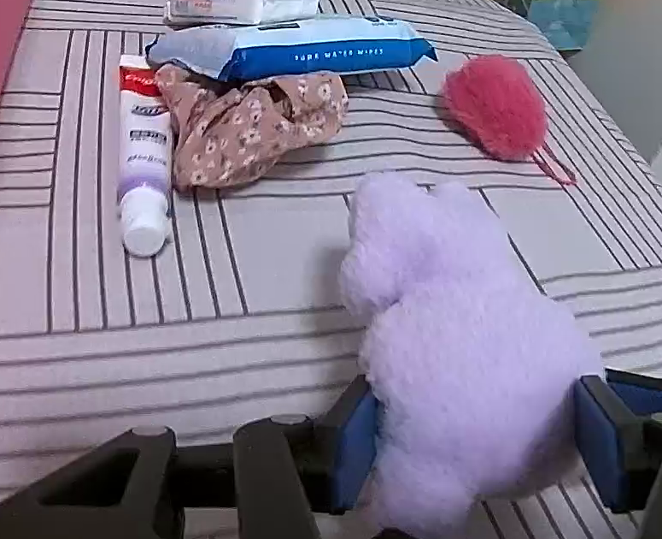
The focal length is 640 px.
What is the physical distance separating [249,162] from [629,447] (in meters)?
0.18

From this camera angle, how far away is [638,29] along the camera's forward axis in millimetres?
678

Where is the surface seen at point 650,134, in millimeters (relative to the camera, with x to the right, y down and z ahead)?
(379, -163, 685)

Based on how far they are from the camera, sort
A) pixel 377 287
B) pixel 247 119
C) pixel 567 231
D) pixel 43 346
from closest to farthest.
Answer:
pixel 377 287 → pixel 43 346 → pixel 247 119 → pixel 567 231

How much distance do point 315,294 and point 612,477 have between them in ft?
0.49

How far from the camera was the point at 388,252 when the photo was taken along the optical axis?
167 millimetres

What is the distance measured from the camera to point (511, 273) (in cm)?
16.4

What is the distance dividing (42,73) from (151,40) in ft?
0.23

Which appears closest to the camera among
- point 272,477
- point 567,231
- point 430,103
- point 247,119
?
point 272,477

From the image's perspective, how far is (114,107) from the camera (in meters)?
0.29

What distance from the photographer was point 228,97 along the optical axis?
0.829 feet

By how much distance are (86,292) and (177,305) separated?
0.112ft

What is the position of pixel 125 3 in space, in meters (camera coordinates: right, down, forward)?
(-0.131, -0.155, 0.349)

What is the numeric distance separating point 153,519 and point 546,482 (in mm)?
103

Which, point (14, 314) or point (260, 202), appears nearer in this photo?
point (14, 314)

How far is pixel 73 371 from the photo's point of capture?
19.6 centimetres

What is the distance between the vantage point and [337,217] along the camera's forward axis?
26.9 cm

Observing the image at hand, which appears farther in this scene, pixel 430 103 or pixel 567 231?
pixel 430 103

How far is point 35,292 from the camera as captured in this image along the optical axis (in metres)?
0.21

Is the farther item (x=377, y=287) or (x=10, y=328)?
(x=10, y=328)

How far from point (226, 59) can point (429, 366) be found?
16.6 centimetres

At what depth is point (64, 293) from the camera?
215 mm

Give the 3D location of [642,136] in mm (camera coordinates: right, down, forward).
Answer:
(375, -163, 698)
